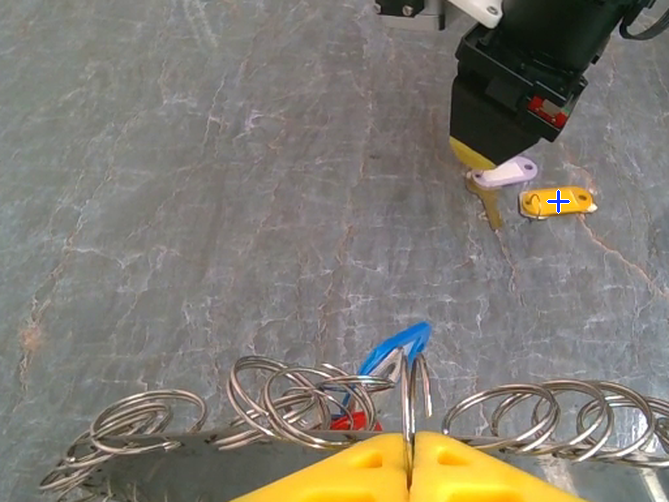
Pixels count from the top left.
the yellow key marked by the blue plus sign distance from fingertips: 0.28 metres.
